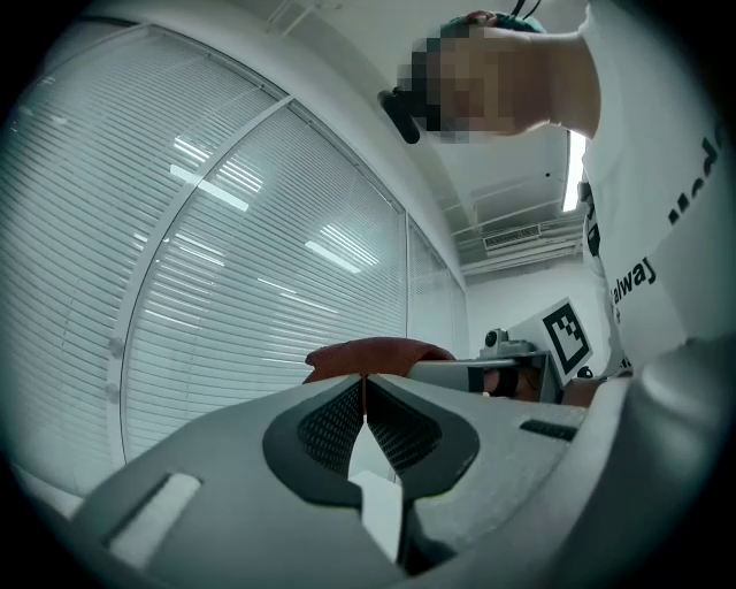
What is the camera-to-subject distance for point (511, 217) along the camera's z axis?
6.476 feet

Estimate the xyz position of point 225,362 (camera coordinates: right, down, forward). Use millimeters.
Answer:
(-323, 163, 315)

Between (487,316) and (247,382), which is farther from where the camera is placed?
(487,316)

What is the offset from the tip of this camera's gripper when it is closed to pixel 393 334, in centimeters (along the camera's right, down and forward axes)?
(11.9, 15.1, 70.6)

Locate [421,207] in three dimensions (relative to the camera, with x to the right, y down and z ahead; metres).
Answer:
(0.498, -0.780, 1.471)

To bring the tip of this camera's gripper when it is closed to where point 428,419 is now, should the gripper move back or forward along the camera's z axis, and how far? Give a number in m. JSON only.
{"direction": "back", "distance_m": 0.047}

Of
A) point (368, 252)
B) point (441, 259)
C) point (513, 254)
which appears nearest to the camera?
point (368, 252)

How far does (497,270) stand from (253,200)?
11.072 feet

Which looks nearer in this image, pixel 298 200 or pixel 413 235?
pixel 298 200

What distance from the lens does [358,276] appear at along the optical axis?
0.702 meters

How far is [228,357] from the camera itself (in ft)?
1.056

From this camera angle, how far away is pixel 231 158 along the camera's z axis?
0.345 m

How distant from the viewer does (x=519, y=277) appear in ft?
7.644

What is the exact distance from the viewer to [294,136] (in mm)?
535

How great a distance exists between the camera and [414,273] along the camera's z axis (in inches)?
43.05

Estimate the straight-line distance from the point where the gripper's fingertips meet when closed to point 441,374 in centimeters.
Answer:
4.7

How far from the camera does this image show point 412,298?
1.001 meters

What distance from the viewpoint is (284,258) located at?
1.558ft

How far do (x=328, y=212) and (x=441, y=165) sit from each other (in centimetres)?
179.3

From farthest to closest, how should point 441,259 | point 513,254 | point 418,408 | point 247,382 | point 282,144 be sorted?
point 513,254, point 441,259, point 282,144, point 247,382, point 418,408

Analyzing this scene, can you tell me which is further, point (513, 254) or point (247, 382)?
point (513, 254)

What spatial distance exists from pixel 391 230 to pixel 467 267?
2.149 m

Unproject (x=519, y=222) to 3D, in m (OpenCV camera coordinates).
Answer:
(2.281, -1.045, 2.013)

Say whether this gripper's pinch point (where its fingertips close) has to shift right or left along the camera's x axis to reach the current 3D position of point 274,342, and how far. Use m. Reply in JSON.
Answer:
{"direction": "left", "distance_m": 0.254}

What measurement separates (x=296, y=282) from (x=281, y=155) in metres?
0.464

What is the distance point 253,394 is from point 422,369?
44.0cm

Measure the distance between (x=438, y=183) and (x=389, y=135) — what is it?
88.9cm
